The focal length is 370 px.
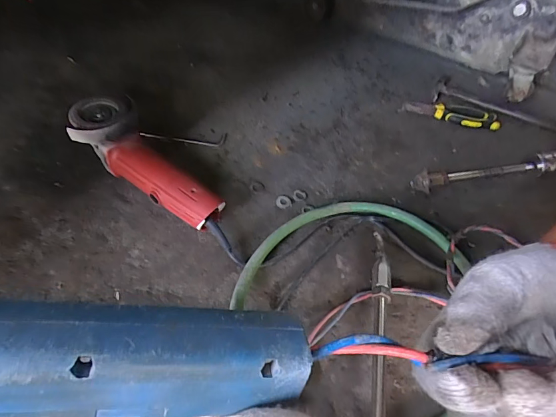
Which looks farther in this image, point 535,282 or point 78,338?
point 535,282

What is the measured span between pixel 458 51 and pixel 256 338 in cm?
103.4

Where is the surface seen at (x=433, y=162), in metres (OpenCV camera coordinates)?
(0.298, -0.087, 0.725)

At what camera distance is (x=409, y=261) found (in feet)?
1.795

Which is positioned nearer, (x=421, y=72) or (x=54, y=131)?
(x=54, y=131)

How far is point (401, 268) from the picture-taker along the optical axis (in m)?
0.540

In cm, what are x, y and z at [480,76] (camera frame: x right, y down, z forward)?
(49.3, -32.1, 92.8)

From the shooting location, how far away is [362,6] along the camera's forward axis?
1020mm

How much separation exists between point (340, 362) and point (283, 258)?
0.156m

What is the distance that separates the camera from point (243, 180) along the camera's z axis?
2.086ft

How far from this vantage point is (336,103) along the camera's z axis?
815mm

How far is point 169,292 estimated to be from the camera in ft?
1.589

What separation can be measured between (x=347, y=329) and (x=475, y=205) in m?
0.351

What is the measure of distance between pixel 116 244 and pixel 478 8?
3.071 ft

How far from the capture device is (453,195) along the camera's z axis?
2.205 feet

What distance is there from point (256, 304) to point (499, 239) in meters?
0.380

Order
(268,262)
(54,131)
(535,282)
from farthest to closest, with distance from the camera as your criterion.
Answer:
(54,131), (268,262), (535,282)

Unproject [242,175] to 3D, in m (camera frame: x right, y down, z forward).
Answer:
(-0.064, -0.057, 0.645)

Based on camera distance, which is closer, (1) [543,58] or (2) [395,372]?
(2) [395,372]

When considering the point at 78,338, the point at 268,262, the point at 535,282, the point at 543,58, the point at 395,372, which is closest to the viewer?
the point at 78,338

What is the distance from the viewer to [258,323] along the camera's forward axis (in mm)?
164

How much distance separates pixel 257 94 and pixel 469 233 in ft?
1.683

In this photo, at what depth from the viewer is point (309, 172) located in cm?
66.6
